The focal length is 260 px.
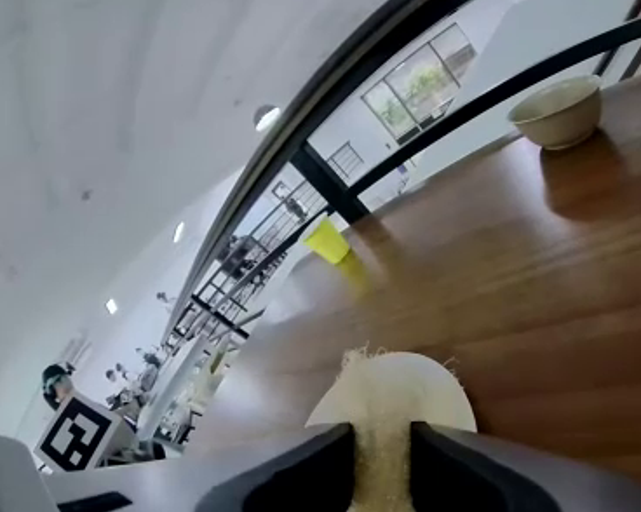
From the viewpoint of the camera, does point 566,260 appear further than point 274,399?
No

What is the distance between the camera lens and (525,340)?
11.9 centimetres

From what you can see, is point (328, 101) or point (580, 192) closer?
point (580, 192)

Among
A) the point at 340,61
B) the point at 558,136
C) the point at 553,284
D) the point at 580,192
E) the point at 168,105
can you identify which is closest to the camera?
the point at 553,284

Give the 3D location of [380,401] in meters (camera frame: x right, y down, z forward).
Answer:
(0.023, 0.061, 0.098)

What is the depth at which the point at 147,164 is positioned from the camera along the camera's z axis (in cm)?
379.4

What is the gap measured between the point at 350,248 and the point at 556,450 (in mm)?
439

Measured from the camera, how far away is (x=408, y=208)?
417 millimetres

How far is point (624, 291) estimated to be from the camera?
0.084m

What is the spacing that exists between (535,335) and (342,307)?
241mm

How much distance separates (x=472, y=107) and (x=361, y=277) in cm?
38.2

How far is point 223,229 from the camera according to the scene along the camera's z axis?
990 mm

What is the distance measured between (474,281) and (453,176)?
0.814ft

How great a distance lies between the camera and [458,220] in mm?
271

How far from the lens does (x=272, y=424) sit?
26.0 cm

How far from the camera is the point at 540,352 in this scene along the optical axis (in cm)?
10.6

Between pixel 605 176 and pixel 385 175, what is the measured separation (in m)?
0.469

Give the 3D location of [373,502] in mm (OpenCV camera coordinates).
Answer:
(18, 105, 83)

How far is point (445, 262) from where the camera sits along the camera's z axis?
236 mm

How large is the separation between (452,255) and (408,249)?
79 mm

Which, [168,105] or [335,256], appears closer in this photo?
[335,256]

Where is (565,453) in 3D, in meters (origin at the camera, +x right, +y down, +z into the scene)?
(0.103, 0.085, 0.062)

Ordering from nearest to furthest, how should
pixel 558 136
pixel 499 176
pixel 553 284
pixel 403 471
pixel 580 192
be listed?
pixel 403 471
pixel 553 284
pixel 580 192
pixel 558 136
pixel 499 176
